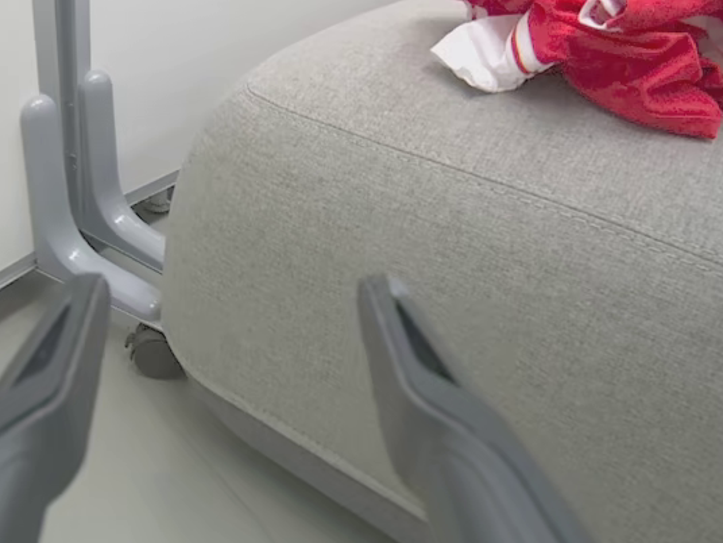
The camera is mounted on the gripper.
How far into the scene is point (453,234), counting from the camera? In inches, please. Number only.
13.7

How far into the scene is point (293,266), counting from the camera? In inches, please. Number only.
15.5

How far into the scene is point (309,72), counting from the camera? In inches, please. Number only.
16.4

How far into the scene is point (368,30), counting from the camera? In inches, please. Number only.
18.6

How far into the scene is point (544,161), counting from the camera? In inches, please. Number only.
13.8

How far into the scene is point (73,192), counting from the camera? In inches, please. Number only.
26.3

